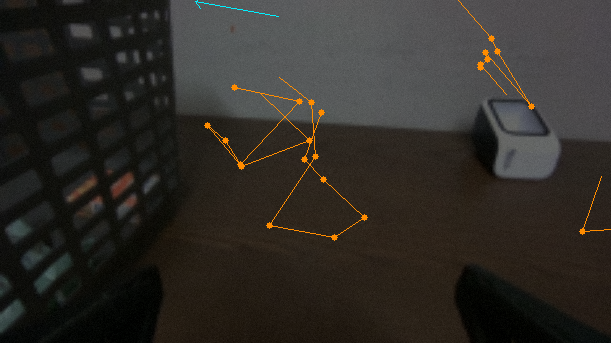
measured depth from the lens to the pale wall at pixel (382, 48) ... 52.5 centimetres.
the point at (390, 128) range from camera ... 60.2 centimetres.
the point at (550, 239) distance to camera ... 35.2 centimetres.
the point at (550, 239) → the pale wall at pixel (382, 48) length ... 37.0 centimetres.
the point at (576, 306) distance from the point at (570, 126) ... 43.9 centimetres.
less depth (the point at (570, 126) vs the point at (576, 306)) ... The point at (576, 306).
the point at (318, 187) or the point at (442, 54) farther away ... The point at (442, 54).
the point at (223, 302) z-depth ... 27.5 centimetres.
